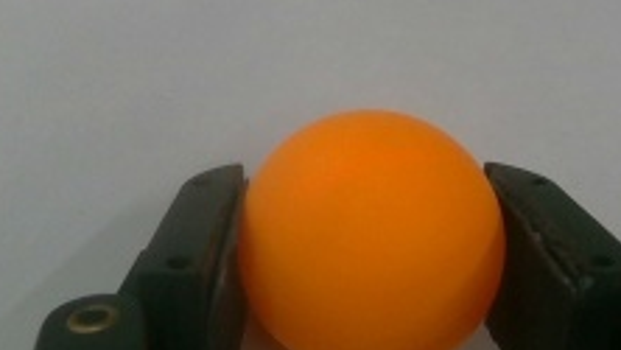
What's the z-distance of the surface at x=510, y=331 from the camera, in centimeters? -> 8.4 cm
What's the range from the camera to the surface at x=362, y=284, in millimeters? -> 66 mm
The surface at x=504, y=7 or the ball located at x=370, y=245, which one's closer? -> the ball located at x=370, y=245
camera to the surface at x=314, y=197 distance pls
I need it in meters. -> 0.067 m
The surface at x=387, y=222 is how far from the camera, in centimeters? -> 6.6 cm
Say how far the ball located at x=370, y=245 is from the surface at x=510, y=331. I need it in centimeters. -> 3.1 cm
